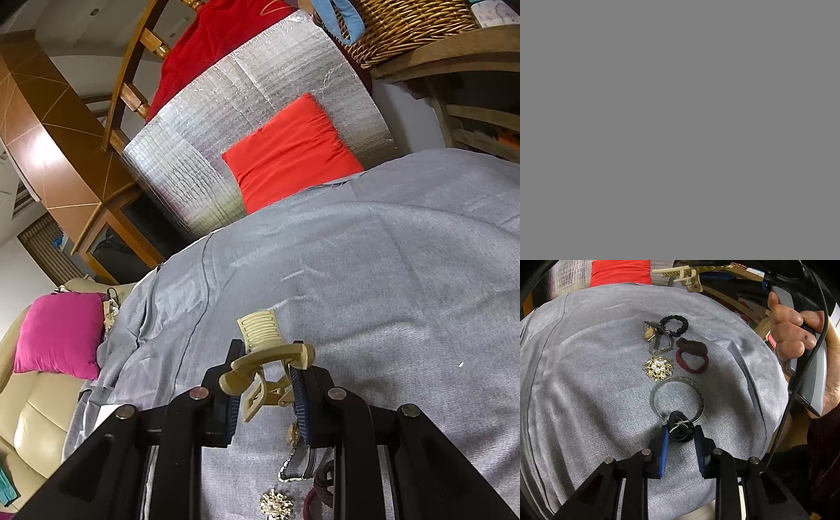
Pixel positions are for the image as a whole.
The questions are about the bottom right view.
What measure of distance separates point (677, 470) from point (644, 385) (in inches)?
4.17

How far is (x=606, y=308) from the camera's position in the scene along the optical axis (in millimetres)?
234

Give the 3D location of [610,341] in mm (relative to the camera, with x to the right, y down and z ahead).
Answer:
(-117, -95, 170)

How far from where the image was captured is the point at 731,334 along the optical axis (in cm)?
28.6

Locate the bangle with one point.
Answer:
(678, 397)

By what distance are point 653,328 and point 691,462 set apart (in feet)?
0.68

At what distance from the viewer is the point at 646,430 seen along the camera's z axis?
0.12m

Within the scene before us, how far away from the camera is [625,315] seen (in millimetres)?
218

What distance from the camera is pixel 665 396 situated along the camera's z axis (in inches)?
5.76

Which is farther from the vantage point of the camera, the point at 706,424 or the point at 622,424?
the point at 706,424

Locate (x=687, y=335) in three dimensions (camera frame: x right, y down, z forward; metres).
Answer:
(0.014, -0.113, 0.204)

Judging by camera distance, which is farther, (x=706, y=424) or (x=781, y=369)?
(x=781, y=369)

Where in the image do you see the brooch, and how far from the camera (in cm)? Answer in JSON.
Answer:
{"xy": [658, 368], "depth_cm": 15.3}

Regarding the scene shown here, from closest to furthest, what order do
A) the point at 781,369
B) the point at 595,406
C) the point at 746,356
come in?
1. the point at 595,406
2. the point at 746,356
3. the point at 781,369

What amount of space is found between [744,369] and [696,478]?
186 millimetres

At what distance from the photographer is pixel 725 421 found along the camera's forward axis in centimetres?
15.0

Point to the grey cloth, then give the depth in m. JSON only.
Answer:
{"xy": [589, 390], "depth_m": 0.125}

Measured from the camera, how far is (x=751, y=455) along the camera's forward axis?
0.14 metres

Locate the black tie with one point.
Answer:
[680,429]

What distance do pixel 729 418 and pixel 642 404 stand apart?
0.11 meters

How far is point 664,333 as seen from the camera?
0.19 metres
